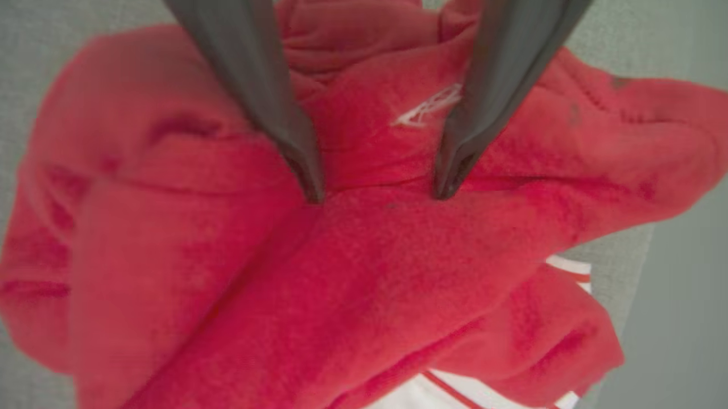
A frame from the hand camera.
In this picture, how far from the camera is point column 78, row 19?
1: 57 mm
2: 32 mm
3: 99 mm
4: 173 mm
3
